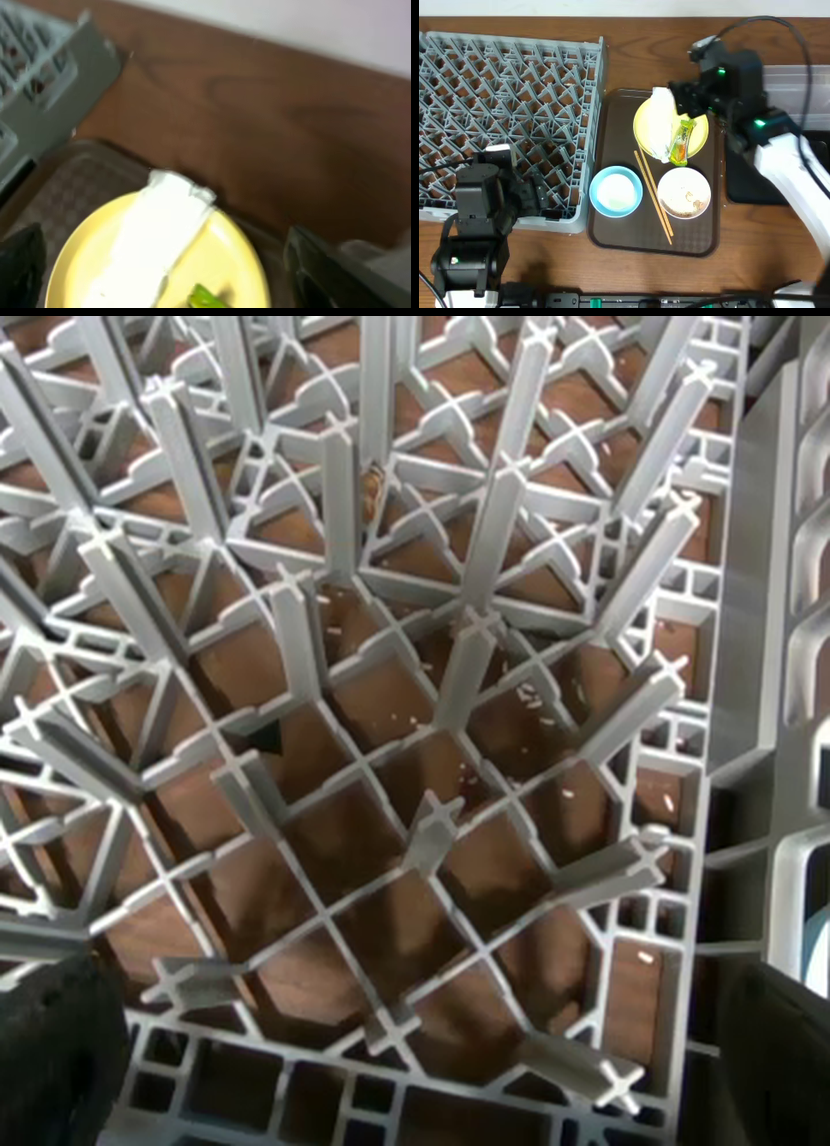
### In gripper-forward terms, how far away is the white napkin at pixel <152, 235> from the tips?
13.7 cm

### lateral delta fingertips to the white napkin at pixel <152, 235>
1.0 cm to the left

